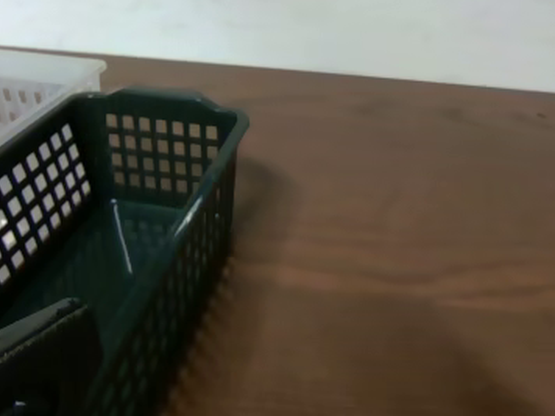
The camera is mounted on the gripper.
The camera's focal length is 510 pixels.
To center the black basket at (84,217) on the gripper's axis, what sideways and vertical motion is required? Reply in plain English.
Aligning the claw with the black basket at (84,217) in the gripper frame takes 17.9 cm left and 11.5 cm down.
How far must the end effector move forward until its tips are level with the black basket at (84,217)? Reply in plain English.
Along the tool axis, the black basket at (84,217) sits beyond the tool tip by 23.9 cm.
